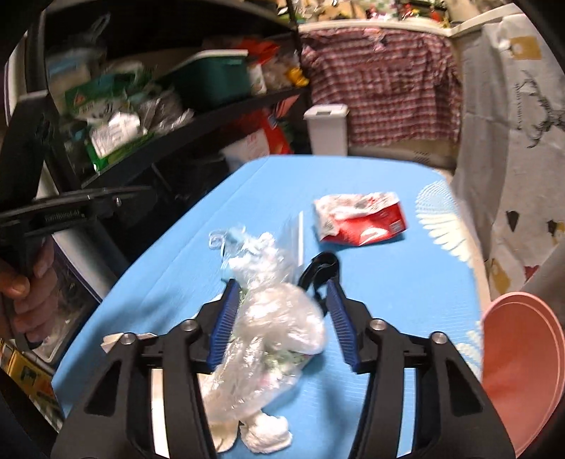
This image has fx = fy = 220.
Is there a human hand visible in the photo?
Yes, part of a hand shows at the left edge.
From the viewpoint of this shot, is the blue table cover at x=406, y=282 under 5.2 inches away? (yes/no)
no
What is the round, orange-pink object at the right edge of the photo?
It looks like a plastic tub or basin.
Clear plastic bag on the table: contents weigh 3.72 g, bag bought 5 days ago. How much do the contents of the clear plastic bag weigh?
3.72 g
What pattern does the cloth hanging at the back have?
It has a checked, plaid pattern.
